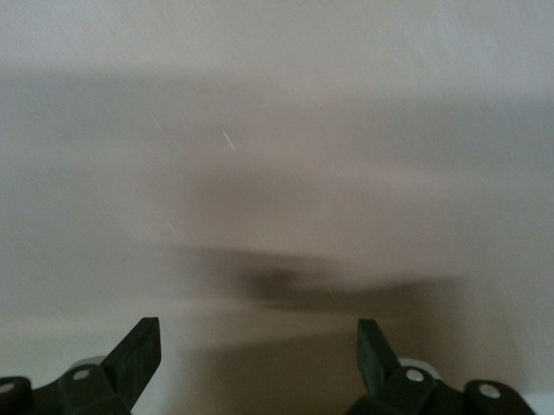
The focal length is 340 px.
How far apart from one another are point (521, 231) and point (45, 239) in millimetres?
249

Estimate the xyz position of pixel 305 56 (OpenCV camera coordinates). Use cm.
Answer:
(1.1, -6.5, 14.1)

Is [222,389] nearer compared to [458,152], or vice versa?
[458,152]

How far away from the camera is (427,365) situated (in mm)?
165

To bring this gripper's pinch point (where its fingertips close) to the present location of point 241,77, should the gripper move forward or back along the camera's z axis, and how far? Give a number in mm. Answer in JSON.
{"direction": "back", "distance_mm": 19}

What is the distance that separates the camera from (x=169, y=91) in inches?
5.84

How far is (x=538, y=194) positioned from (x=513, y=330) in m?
0.083

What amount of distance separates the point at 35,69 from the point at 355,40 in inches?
5.51

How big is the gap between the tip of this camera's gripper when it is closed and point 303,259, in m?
0.045

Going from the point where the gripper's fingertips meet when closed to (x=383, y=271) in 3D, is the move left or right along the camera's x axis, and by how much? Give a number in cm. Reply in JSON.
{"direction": "right", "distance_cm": 6.6}

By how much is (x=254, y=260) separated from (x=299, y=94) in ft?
0.287

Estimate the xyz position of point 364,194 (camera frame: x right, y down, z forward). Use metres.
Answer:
(0.041, -0.008, 0.163)

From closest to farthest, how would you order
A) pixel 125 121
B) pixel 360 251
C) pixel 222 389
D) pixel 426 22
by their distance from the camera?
pixel 426 22, pixel 125 121, pixel 360 251, pixel 222 389

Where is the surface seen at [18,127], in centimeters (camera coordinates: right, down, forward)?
(-12.4, -4.0, 15.7)

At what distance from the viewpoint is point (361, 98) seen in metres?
0.146

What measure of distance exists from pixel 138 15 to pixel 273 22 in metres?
0.056

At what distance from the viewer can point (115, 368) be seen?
114mm

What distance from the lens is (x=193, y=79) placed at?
146mm

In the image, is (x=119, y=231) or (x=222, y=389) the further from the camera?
(x=222, y=389)

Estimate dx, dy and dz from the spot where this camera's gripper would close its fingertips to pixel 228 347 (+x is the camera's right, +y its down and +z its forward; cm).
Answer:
(-2.1, 2.1, 4.1)

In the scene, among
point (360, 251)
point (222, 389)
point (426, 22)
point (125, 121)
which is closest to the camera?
point (426, 22)

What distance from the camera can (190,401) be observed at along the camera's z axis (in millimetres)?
226

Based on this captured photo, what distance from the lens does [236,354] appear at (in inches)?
8.16

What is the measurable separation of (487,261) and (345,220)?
0.260ft

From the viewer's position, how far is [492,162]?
0.508ft

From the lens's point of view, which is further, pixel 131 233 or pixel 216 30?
pixel 131 233

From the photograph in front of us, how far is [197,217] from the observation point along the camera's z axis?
0.172 metres
